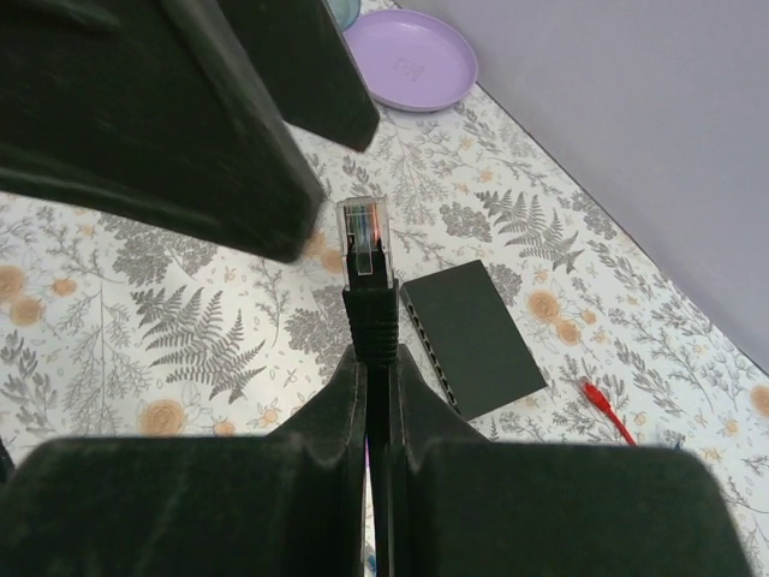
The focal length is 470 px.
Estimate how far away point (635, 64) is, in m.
0.537
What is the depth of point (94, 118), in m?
0.062
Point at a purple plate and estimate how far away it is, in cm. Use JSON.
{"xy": [417, 65], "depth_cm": 69.1}
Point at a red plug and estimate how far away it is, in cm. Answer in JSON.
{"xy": [596, 397], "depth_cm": 51.0}
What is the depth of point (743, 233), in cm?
53.6
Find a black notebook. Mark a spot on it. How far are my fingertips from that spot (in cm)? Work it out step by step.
Where the fingertips would meet: pixel (380, 354), depth ≈ 14.9 cm
Black notebook: pixel (484, 366), depth ≈ 48.9 cm
Forward = object depth - fingertip depth = 48.9 - 14.9 = 34.0 cm
Right of the fingertips ≈ 10.5 cm
Down from the fingertips ≈ 5.6 cm
Straight-line distance = √(forward² + right² + down²) = √(34.0² + 10.5² + 5.6²) = 36.0 cm
